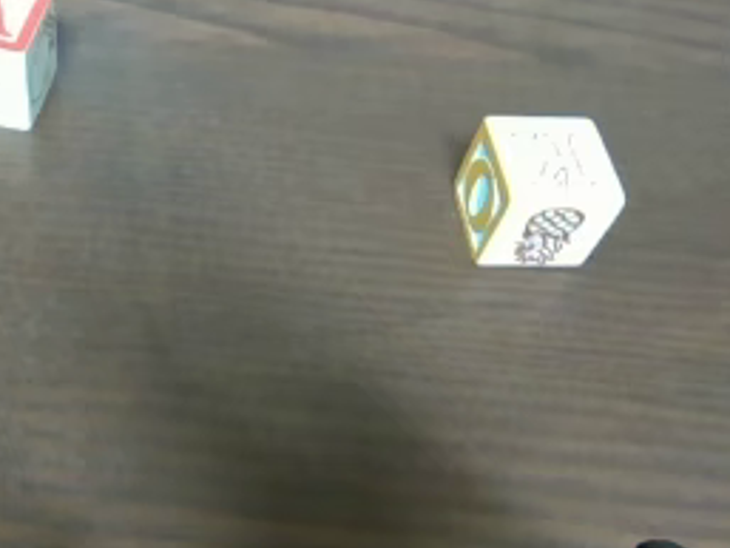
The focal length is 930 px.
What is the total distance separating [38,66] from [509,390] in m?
0.155

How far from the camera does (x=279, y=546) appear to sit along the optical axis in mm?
205

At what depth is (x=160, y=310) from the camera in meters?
0.232

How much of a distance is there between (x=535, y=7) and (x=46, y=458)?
0.231 metres

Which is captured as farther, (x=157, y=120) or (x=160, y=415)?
(x=157, y=120)

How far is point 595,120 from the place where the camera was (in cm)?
30.9

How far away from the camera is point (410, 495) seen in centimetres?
22.0

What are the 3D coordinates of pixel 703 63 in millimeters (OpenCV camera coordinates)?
(111, -71, 337)

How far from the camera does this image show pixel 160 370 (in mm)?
223

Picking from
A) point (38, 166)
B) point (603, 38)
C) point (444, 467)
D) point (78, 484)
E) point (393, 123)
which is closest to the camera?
point (78, 484)

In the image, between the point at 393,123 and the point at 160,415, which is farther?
the point at 393,123

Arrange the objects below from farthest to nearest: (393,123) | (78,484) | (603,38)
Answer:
(603,38), (393,123), (78,484)

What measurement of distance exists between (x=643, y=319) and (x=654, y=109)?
86 millimetres

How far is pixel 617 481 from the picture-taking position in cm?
23.6

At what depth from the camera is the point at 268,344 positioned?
0.769 ft

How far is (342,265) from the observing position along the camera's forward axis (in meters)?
0.254

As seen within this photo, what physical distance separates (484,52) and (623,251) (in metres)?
0.084

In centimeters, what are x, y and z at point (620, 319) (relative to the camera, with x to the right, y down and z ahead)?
(6.6, 1.2, 26.4)

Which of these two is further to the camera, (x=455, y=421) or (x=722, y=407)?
(x=722, y=407)

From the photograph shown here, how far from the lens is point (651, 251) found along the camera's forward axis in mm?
281

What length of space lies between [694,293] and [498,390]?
0.069 m

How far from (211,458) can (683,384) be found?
124 millimetres

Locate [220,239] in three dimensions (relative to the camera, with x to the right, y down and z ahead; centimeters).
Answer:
(-4.0, -0.9, 25.0)
